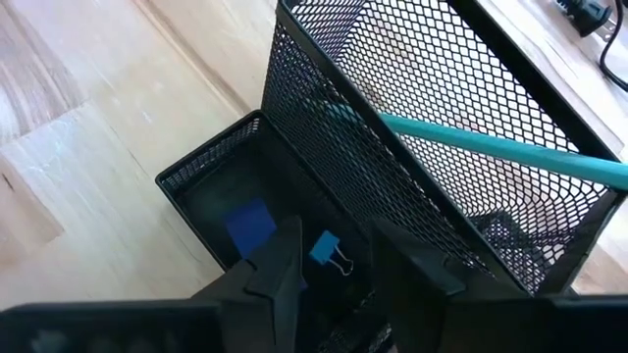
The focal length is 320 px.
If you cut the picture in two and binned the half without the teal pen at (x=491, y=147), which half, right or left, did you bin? left
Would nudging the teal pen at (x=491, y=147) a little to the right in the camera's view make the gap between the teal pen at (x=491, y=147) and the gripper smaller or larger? larger
